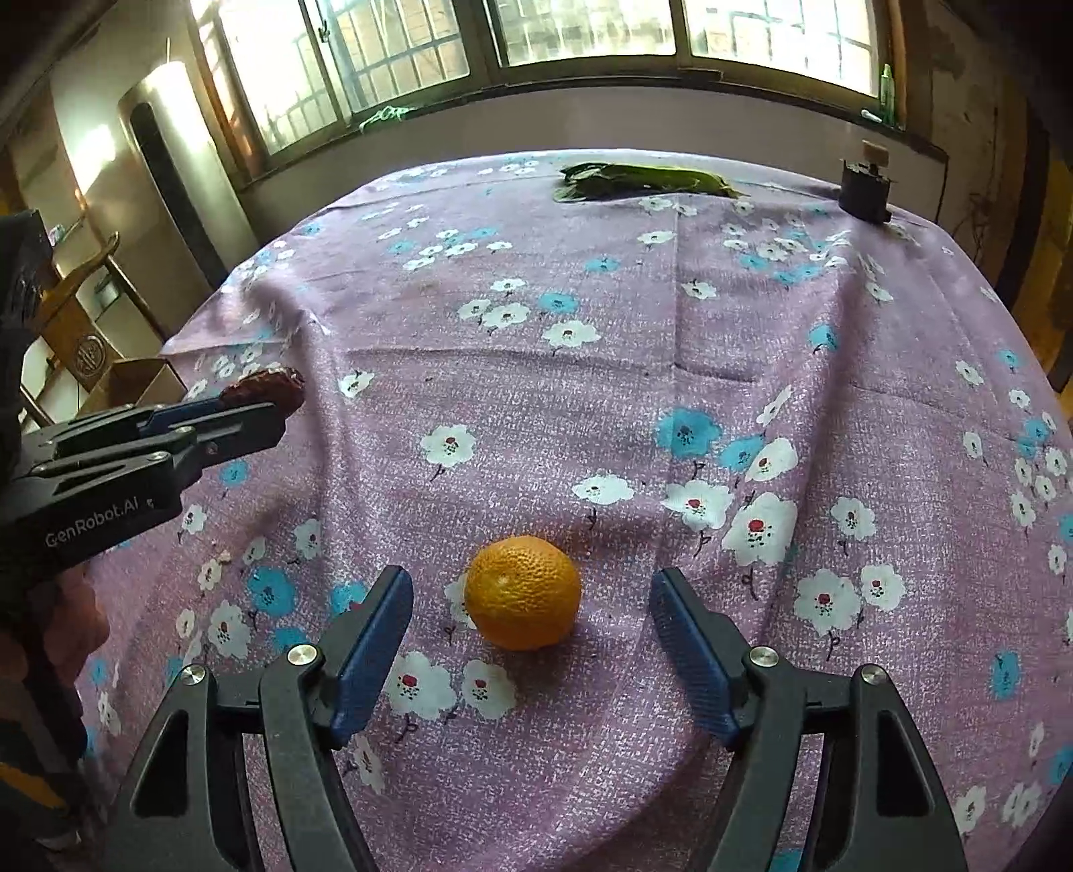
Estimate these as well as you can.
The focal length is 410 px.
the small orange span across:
32 mm
